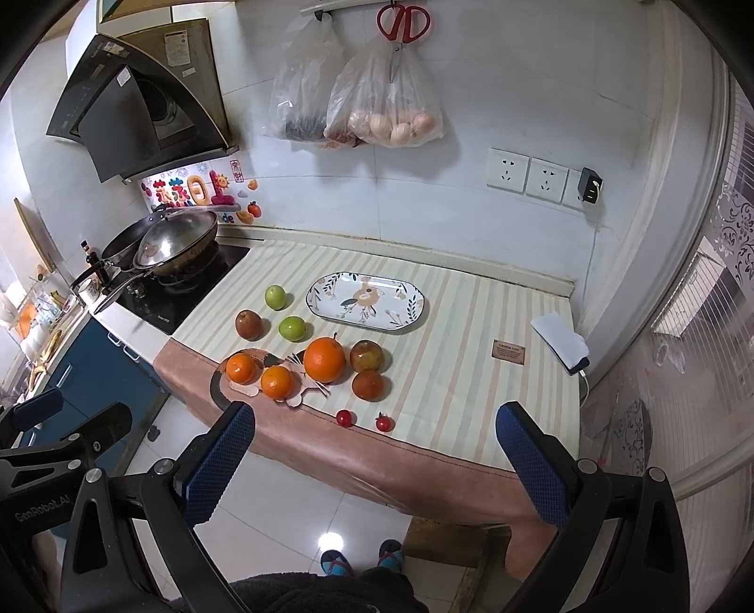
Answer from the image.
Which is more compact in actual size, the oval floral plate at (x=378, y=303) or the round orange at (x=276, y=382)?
the round orange
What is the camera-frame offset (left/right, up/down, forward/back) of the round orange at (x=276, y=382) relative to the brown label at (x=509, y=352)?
472 mm left, 47 mm down, 62 mm back
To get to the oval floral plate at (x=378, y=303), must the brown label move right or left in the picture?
left
